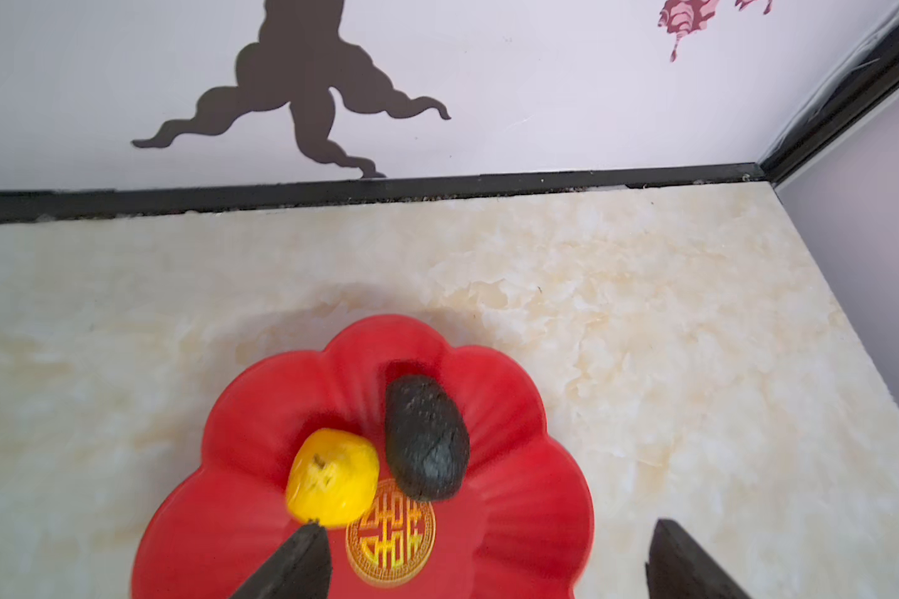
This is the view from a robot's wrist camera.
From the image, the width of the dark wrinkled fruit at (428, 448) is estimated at 5.3 centimetres.
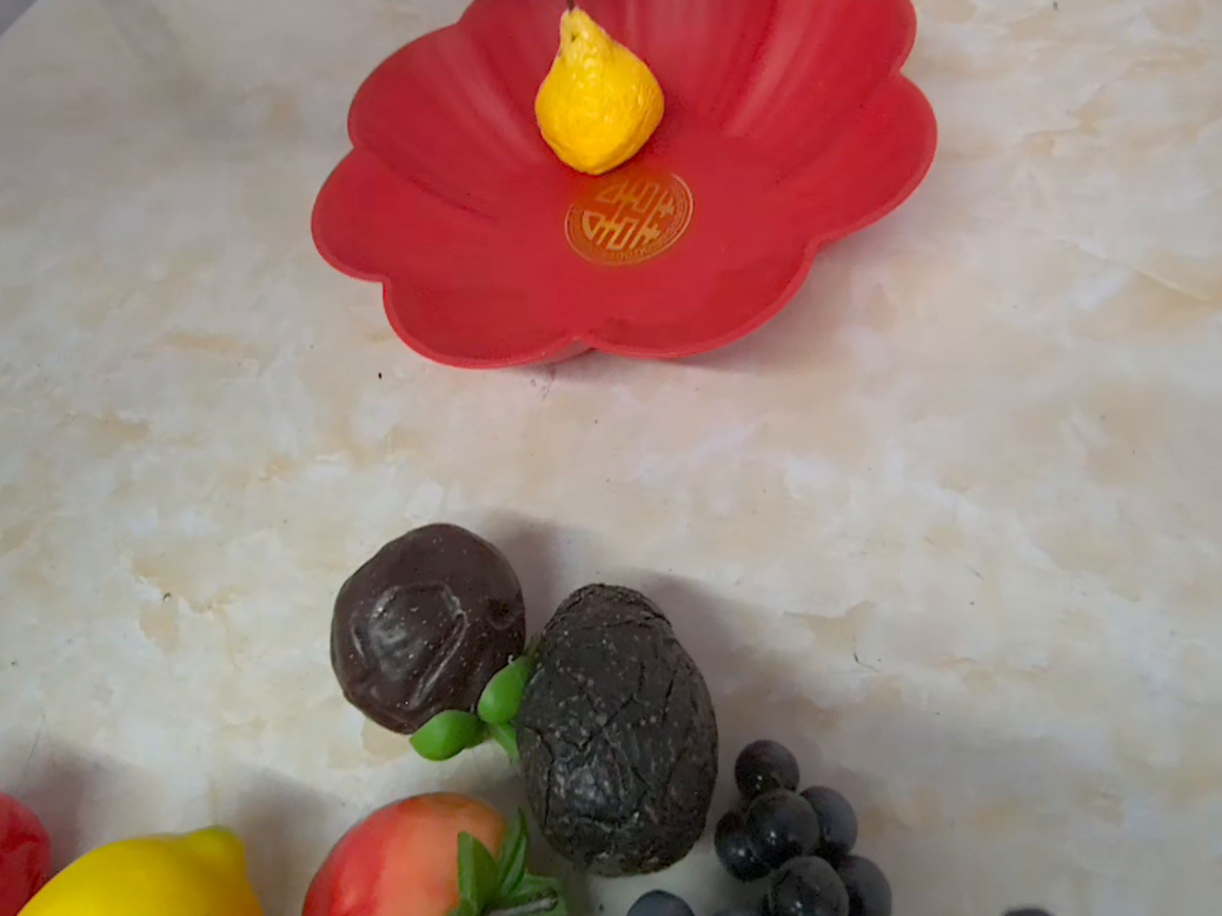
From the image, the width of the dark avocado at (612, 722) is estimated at 5.2 centimetres.
